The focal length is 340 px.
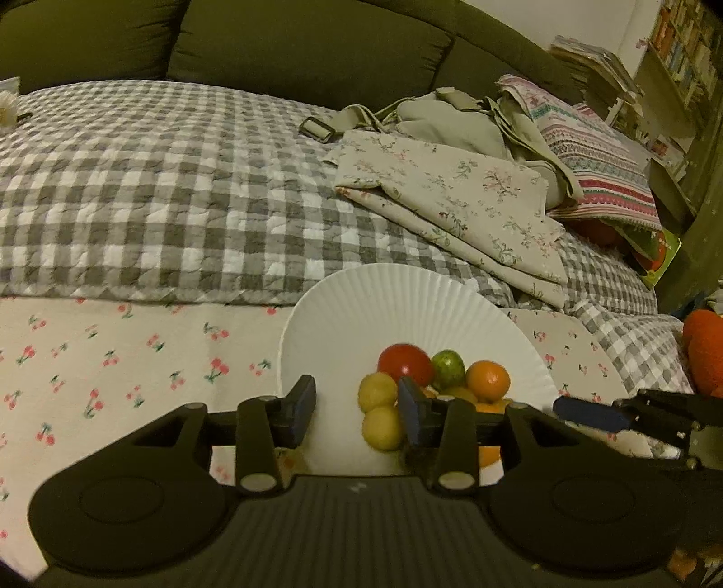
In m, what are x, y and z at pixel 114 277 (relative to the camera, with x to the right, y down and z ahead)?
(-0.171, -0.018, 0.191)

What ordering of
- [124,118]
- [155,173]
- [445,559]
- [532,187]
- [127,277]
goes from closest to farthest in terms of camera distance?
[445,559] < [127,277] < [155,173] < [124,118] < [532,187]

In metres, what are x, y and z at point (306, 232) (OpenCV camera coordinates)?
(-0.039, -0.056, 0.257)

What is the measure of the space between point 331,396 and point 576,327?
0.309m

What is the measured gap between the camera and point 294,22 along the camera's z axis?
48.0cm

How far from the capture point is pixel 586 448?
0.063 metres

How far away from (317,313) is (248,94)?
1.676ft

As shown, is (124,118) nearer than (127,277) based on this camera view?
No

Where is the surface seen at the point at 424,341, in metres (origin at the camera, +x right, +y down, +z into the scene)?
(0.052, 0.029, 0.258)

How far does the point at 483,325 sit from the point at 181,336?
0.232 m

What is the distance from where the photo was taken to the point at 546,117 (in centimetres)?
46.4

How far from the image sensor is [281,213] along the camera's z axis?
10.07 inches

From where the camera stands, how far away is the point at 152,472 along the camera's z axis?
0.186 feet

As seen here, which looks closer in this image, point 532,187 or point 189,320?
point 189,320

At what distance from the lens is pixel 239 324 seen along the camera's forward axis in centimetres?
22.3

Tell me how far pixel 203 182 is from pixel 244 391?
0.164 meters

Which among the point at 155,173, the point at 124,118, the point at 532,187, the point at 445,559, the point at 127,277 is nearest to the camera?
the point at 445,559

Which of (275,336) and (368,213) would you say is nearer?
(275,336)

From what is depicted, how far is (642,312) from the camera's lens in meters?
0.494

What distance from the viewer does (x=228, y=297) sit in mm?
225

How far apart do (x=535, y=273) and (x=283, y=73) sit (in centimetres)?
56.3

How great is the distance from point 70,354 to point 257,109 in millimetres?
457

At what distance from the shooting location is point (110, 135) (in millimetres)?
233
